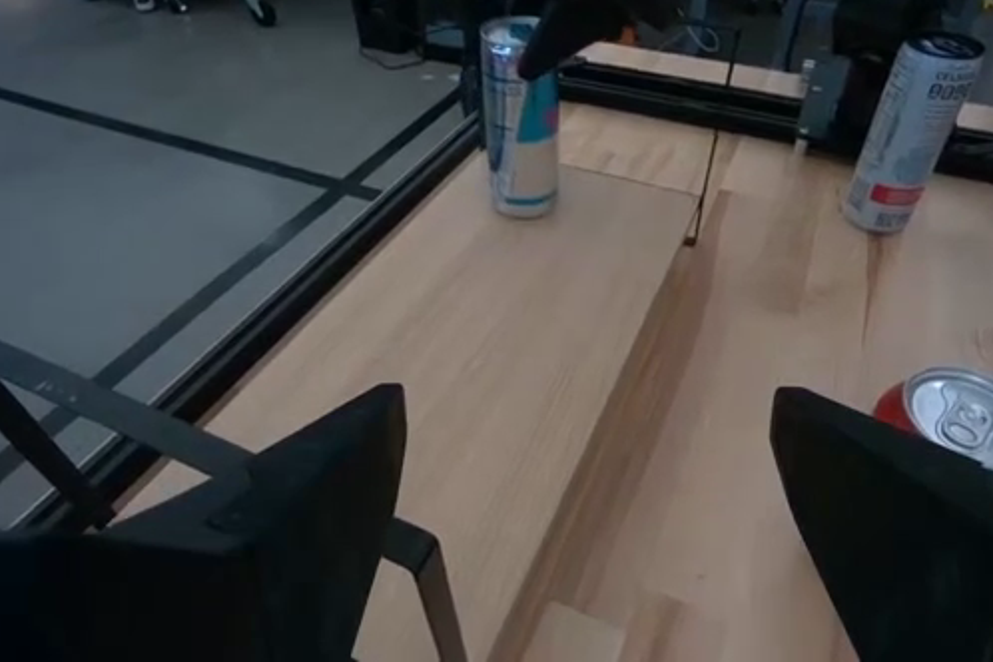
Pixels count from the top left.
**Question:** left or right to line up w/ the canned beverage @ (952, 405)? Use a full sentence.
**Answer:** To line up with the canned beverage @ (952, 405), the gripper must shift right.

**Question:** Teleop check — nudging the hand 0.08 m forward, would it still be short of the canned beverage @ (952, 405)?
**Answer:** yes

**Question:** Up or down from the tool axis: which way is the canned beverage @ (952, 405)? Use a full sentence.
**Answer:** In the gripper's own frame, the vertical direction toward the canned beverage @ (952, 405) is down.

